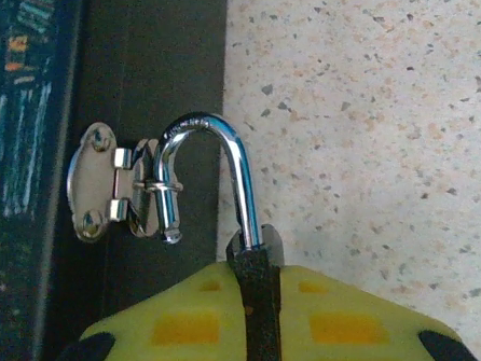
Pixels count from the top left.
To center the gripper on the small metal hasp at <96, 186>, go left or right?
Left.
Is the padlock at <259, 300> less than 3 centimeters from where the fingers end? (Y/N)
Y.
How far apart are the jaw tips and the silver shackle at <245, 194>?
2.3 centimeters.
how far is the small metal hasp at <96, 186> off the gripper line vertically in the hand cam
2.6 centimeters up.
